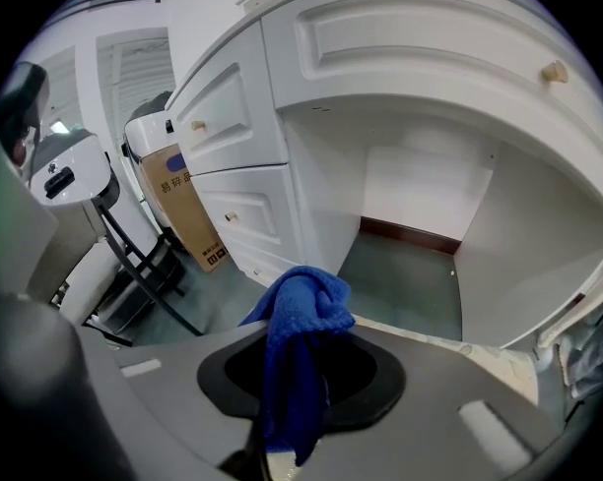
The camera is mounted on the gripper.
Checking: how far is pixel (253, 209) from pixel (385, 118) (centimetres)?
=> About 66.0 centimetres apart.
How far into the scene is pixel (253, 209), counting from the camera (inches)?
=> 12.3 inches from the camera.
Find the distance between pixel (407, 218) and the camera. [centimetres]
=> 69.4 centimetres.
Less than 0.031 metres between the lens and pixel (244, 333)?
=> no
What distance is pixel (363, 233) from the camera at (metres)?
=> Around 0.879 metres.
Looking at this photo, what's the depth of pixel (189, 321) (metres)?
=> About 0.557 metres from the camera.
